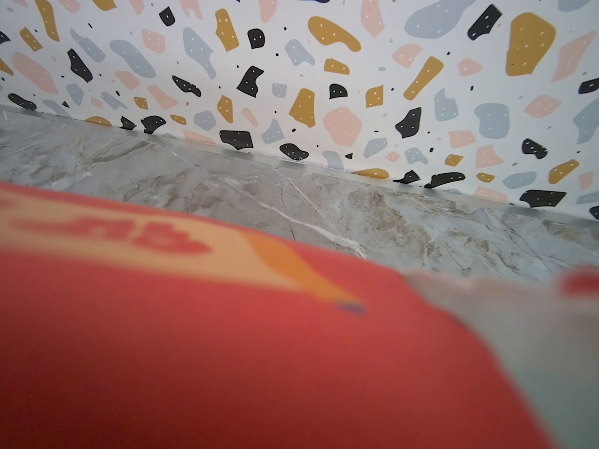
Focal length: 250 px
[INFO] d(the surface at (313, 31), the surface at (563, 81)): 28.6cm
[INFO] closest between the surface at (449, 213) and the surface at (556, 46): the surface at (556, 46)
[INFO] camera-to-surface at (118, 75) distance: 36.3cm
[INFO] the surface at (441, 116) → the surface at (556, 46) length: 11.1cm
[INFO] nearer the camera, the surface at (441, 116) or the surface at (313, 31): the surface at (313, 31)
